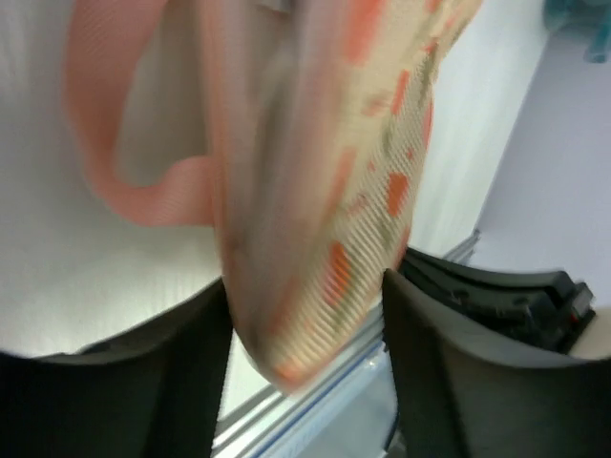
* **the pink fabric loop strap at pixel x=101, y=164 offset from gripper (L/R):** 66 millimetres to the left
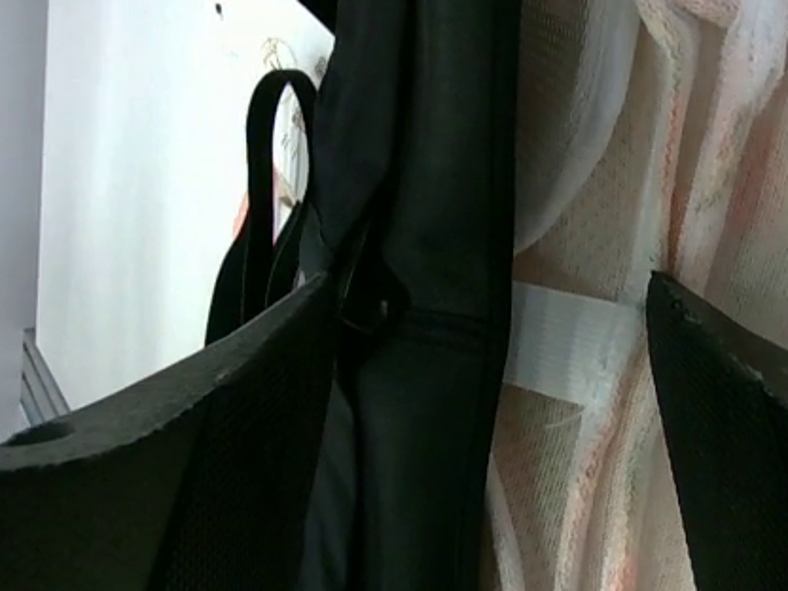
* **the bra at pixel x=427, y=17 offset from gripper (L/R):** 12 millimetres to the left
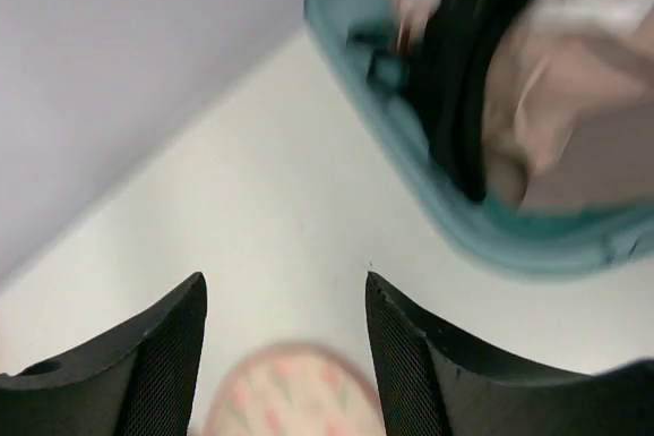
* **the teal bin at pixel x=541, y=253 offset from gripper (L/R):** 177 millimetres to the right
